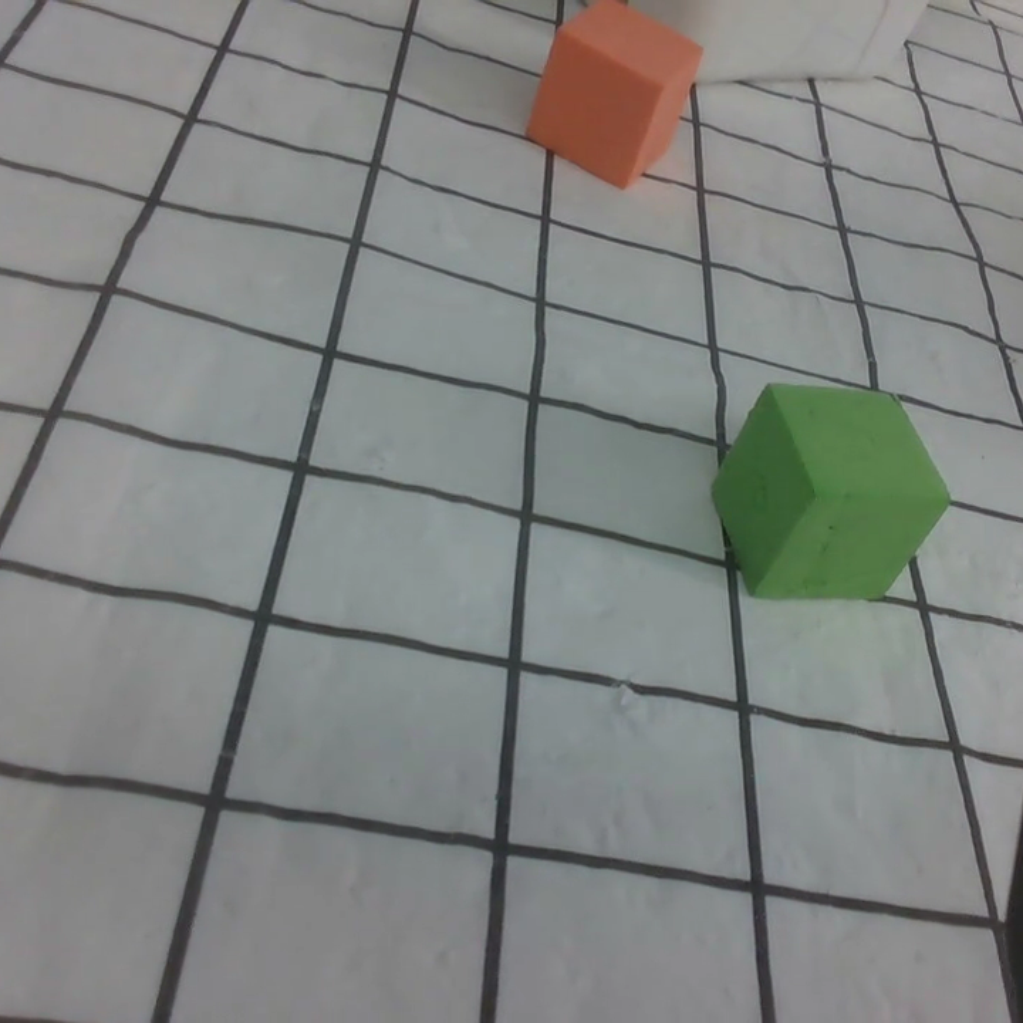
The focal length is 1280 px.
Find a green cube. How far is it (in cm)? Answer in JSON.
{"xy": [830, 492], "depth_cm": 27.0}
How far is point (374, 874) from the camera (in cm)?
21.4
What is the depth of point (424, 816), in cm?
22.4
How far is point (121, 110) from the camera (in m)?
0.337
